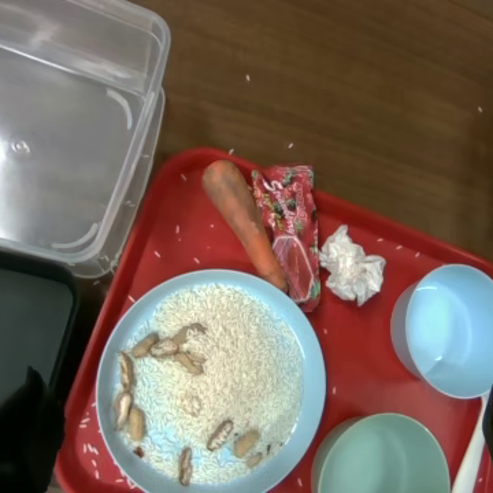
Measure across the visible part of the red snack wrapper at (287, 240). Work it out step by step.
Physical size ≈ 11.8 cm
Endpoints: (281, 168), (293, 299)
Size in pixels = √((293 − 281)² + (299 − 168)²) = 132 px
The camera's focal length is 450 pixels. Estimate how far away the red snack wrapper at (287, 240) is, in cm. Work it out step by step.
Distance = focal length × physical size / size in pixels = 450 × 11.8 / 132 = 40.2 cm
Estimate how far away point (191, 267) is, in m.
0.383
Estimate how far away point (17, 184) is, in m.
0.354
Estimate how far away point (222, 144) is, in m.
0.414
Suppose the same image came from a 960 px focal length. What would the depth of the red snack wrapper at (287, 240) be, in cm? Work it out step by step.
Distance = focal length × physical size / size in pixels = 960 × 11.8 / 132 = 85.8 cm
